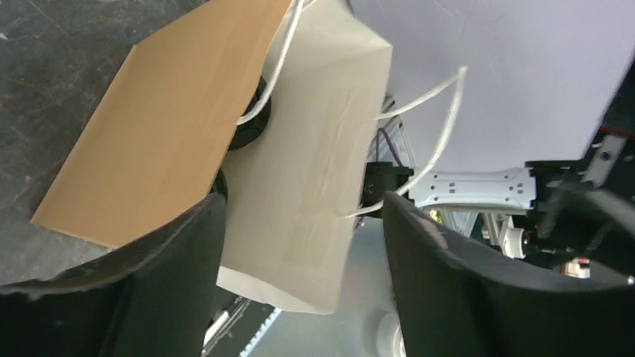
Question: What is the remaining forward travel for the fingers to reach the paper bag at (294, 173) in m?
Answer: 0.101 metres

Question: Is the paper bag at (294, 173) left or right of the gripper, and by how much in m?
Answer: left: 0.007 metres

